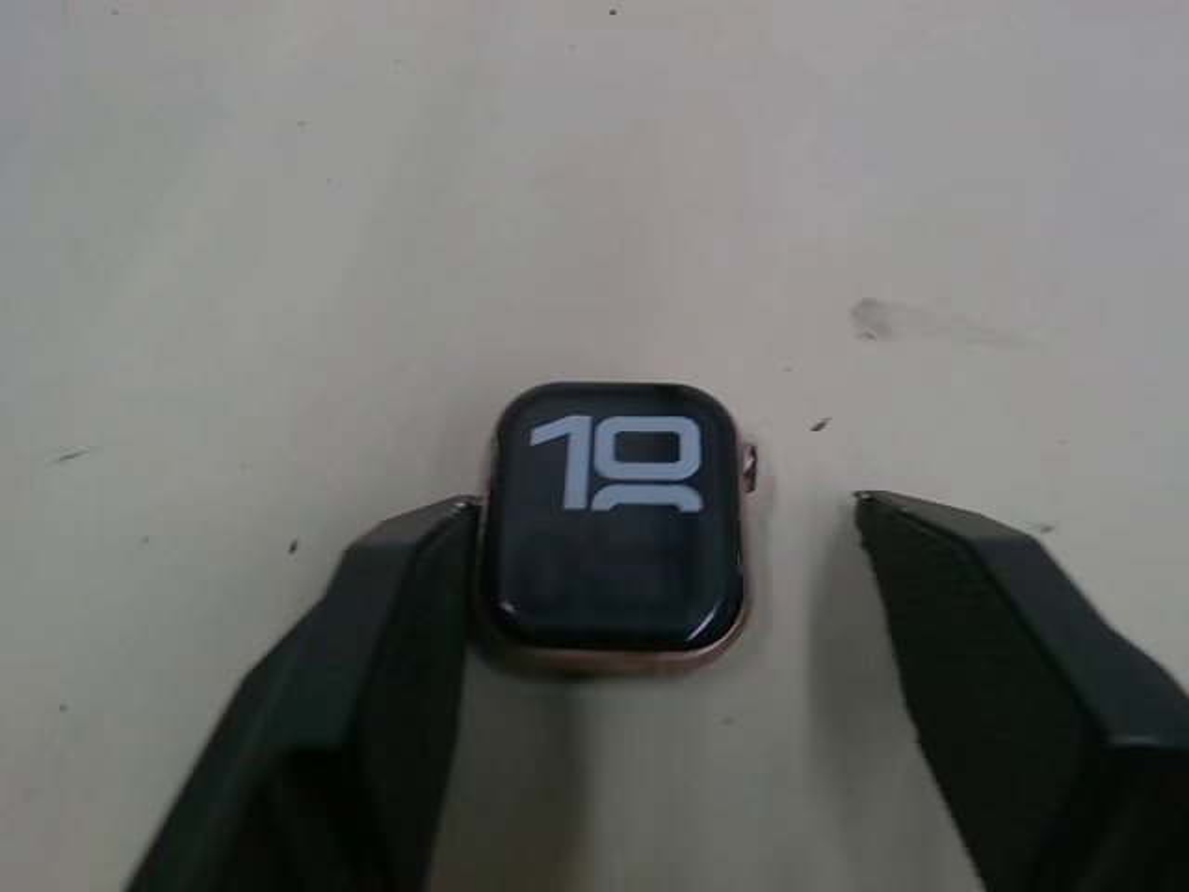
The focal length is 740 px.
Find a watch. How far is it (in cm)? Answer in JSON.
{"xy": [614, 567], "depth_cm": 9.1}
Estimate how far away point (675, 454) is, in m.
0.099
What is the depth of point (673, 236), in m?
0.134
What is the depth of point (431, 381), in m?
0.120
